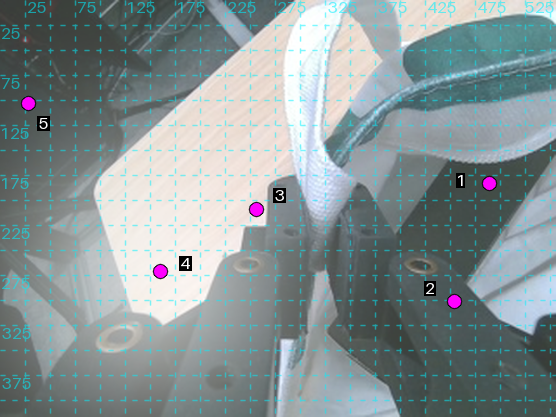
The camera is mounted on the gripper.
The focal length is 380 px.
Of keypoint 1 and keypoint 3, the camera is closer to keypoint 1.
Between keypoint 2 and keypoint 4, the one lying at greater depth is keypoint 4.
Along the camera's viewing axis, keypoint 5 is 50 inches out.
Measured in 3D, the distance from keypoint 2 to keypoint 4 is 14 inches.
